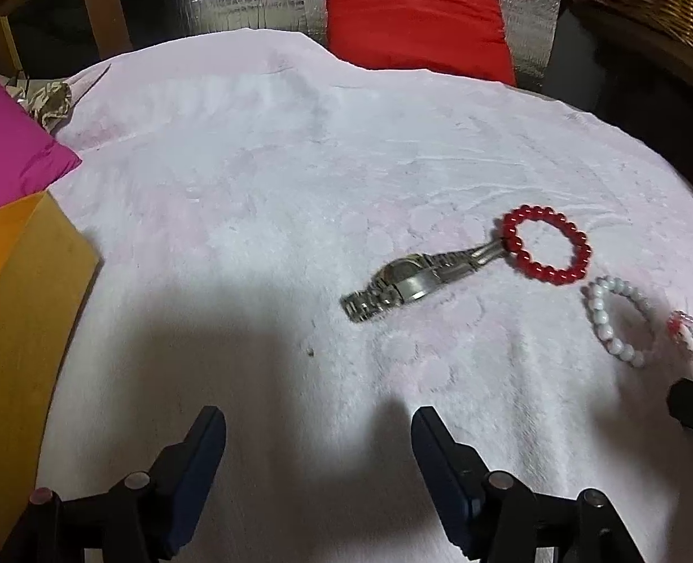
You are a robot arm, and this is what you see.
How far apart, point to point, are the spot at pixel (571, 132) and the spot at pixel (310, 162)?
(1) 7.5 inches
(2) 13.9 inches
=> (2) 13.9 inches
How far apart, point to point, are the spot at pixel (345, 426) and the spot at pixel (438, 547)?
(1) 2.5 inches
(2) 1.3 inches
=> (1) 2.5 inches
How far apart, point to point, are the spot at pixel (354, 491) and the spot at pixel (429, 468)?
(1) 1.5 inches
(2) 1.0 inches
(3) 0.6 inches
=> (1) 1.5 inches
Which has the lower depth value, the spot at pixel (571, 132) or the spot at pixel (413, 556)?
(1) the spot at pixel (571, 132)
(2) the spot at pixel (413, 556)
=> (2) the spot at pixel (413, 556)
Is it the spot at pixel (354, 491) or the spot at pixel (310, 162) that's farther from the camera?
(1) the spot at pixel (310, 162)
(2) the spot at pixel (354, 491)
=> (1) the spot at pixel (310, 162)
